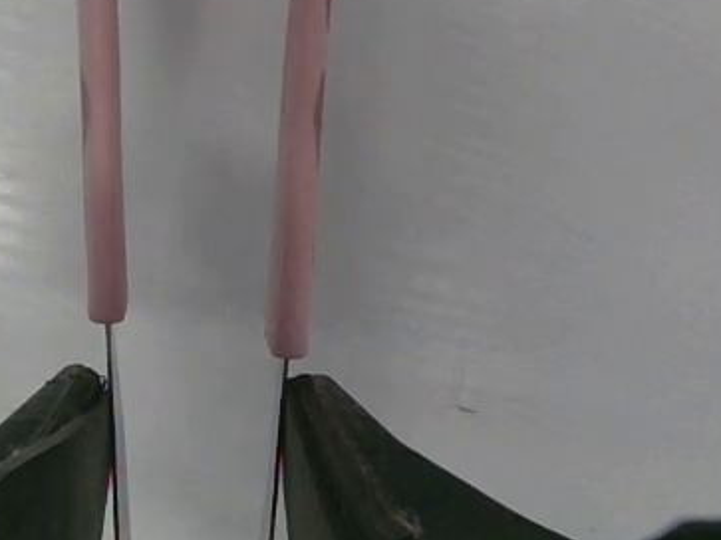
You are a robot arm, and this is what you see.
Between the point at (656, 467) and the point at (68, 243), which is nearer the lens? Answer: point at (68, 243)
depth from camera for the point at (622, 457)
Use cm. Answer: 24.4
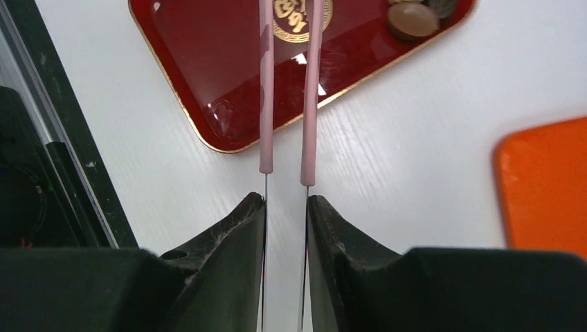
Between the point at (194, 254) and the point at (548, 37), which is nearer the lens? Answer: point at (194, 254)
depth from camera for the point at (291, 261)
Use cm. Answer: 24.7
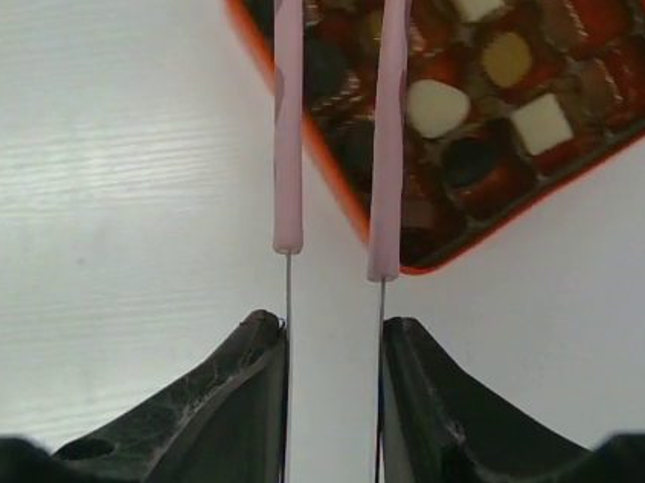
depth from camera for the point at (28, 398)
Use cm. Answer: 36.4
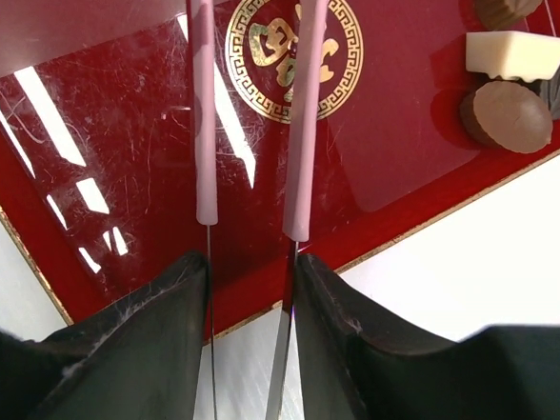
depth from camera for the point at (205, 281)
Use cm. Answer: 13.5
